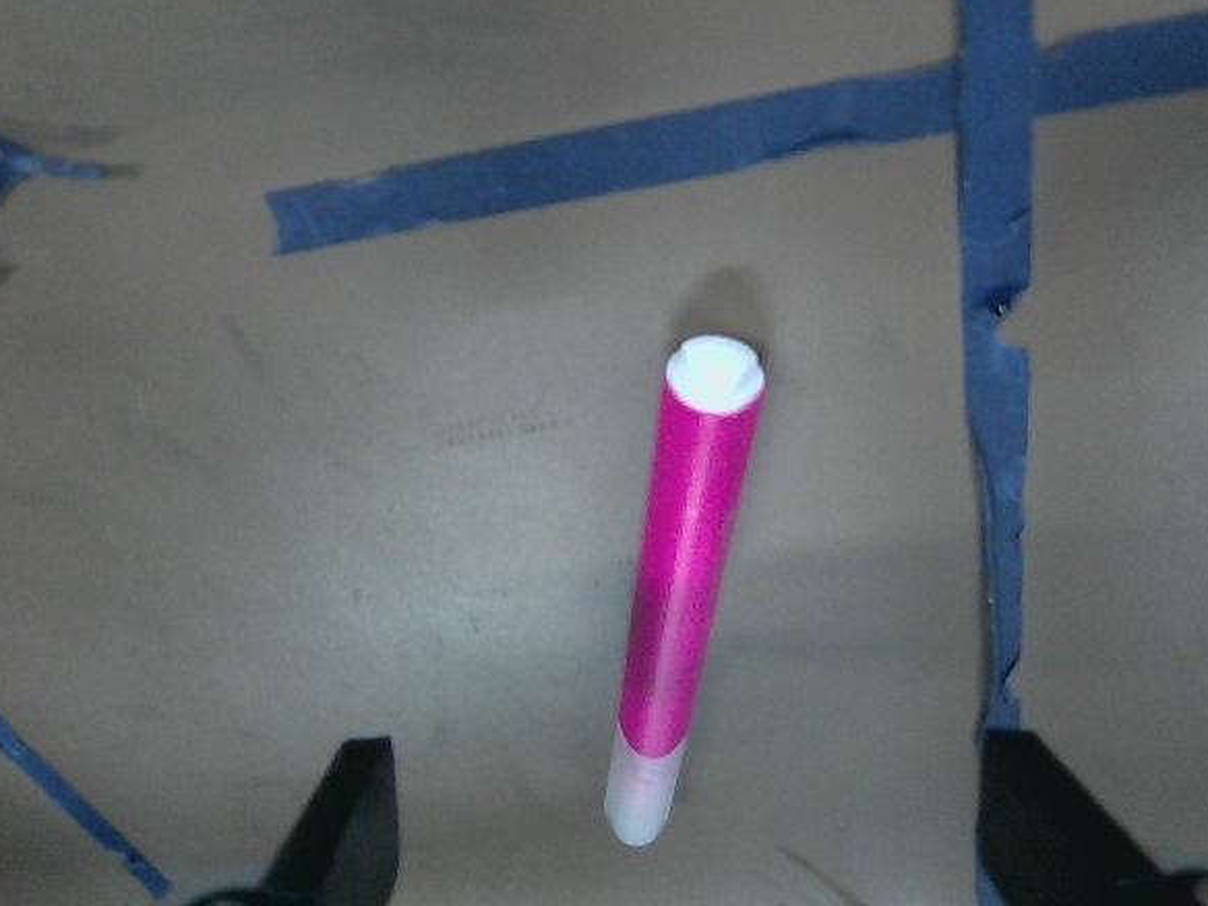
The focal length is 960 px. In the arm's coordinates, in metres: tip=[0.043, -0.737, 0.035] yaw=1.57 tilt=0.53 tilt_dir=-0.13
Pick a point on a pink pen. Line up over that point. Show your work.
Pink pen: at (712, 404)
Going straight down, the gripper lands at: (685, 647)
Error right in the image ≈ 0.003 m
Error up in the image ≈ 0.059 m
Image right, in the arm's axes = (cos(yaw), sin(yaw)) = (cos(1.57), sin(1.57)) = (0.001, 1.000)
Image up, in the arm's axes = (-sin(yaw), cos(yaw)) = (-1.000, 0.001)
Move = error right × image right + error up × image up = 0.003 × (0.001, 1.000) + 0.059 × (-1.000, 0.001) = (-0.059, 0.003) m
Target = tip + move = (0.043, -0.737) + (-0.059, 0.003) = (-0.016, -0.734) m
Length of the move = √((-0.059)² + 0.003²) = 0.059 m
Already lined up (within 0.02 m)? 0.059 ≥ 0.02, so no
